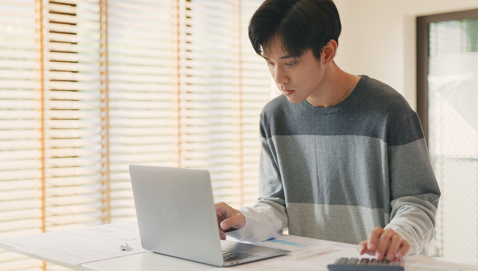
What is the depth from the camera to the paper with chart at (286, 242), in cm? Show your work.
Opposite edges: (243, 242), (329, 245)
Real span across the view ≈ 22.2 cm
Apparent span = √((329 − 243)² + (245 − 242)²) = 86 px
Focal length ≈ 460 px
Depth = focal length × real span / apparent span = 460 × 22.2 / 86 = 118.7 cm
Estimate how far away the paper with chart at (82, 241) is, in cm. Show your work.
Opposite edges: (1, 247), (138, 228)
Real span across the view ≈ 35.0 cm
Apparent span = √((138 − 1)² + (247 − 228)²) = 138 px
Depth = focal length × real span / apparent span = 460 × 35.0 / 138 = 116.7 cm
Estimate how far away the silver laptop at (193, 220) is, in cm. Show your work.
Opposite edges: (140, 240), (290, 251)
Real span across the view ≈ 32.8 cm
Apparent span = √((290 − 140)² + (251 − 240)²) = 150 px
Depth = focal length × real span / apparent span = 460 × 32.8 / 150 = 100.6 cm
